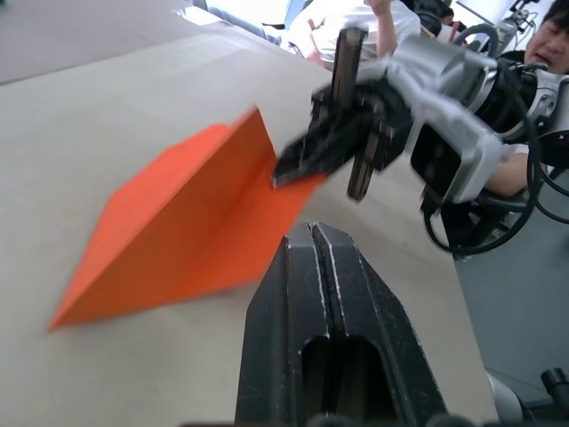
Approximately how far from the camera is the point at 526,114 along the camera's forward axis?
274 millimetres

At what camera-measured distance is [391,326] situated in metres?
0.062

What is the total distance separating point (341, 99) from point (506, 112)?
0.508 feet

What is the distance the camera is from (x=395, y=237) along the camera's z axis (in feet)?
1.074

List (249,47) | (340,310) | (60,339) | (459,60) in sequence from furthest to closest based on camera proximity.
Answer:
(249,47), (459,60), (60,339), (340,310)

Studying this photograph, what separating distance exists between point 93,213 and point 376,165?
0.188 meters

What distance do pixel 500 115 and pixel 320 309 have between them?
29.3 cm

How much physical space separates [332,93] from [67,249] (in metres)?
0.187

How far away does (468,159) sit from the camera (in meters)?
0.197

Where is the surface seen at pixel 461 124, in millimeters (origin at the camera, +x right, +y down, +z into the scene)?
(99, -49, 194)

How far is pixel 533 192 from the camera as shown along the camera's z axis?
0.869 feet

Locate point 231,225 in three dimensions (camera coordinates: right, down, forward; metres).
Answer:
(-0.030, 0.007, 0.198)

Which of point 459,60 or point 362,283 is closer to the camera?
point 362,283

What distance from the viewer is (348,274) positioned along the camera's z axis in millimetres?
69

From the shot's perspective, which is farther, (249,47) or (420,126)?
(249,47)

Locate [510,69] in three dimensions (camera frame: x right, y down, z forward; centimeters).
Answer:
(18.0, -11.4, 27.5)

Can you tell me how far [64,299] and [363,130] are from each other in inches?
7.46

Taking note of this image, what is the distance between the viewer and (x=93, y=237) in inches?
8.25

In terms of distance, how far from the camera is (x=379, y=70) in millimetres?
225

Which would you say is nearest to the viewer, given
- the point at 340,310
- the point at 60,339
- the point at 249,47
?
the point at 340,310

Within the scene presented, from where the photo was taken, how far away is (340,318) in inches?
2.43
